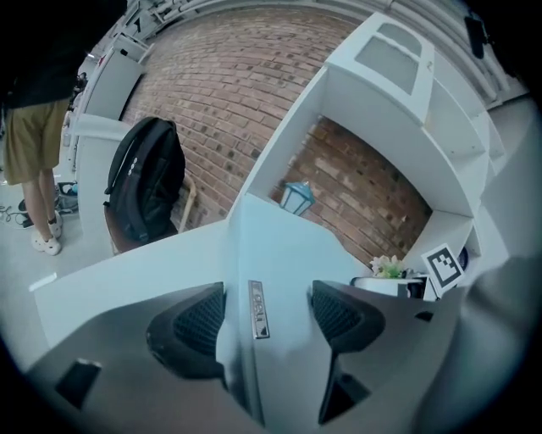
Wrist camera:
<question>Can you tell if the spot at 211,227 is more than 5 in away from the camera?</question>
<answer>Yes.</answer>
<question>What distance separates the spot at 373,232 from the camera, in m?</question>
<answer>0.538 m.</answer>
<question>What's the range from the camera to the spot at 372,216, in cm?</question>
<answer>52.7 cm.</answer>
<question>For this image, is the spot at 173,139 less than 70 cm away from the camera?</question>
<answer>Yes.</answer>
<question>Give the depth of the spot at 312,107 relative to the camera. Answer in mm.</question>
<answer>315 mm.</answer>
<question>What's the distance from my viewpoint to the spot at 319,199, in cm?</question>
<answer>57.2 cm.</answer>
